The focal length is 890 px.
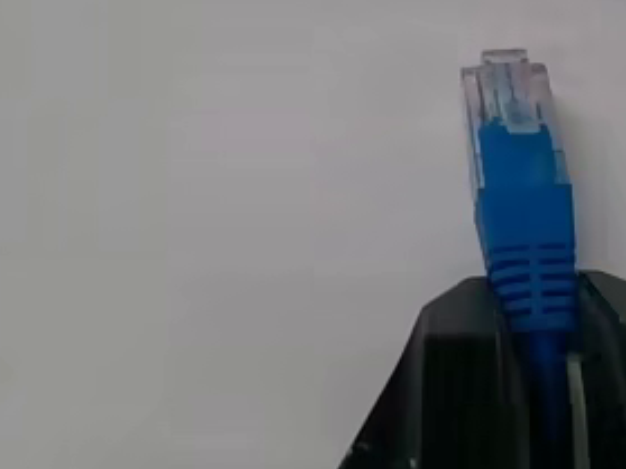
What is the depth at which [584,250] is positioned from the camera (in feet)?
0.376

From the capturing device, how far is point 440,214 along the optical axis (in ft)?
0.391

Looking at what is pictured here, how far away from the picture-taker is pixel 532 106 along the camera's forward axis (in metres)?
0.104

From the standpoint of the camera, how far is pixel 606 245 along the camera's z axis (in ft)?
0.375

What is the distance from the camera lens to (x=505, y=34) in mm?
137

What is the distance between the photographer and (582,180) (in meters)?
0.120
